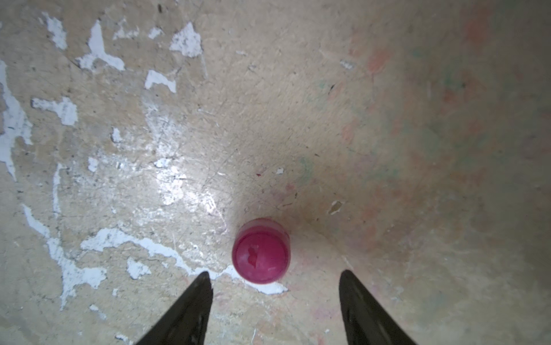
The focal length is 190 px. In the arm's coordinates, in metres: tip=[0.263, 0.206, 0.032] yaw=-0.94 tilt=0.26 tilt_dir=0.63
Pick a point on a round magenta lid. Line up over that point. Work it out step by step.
Round magenta lid: pixel (260, 252)
Spot straight below the gripper: (275, 266)
Error right in the image: about -0.009 m
Error up in the image: about 0.009 m
Image right, in the arm's axes = (cos(yaw), sin(yaw)) = (cos(-0.94), sin(-0.94)) = (0.590, -0.808)
Image up, in the arm's axes = (-sin(yaw), cos(yaw)) = (0.808, 0.590)
Move = error right * image right + error up * image up = -0.009 * (0.590, -0.808) + 0.009 * (0.808, 0.590) = (0.002, 0.013) m
Goal = tip + move = (0.263, 0.206) + (0.002, 0.013) = (0.265, 0.219) m
Distance to move = sqrt(0.002^2 + 0.013^2) = 0.013 m
Lined up to begin with (within 0.02 m)? 0.013 < 0.02, so yes
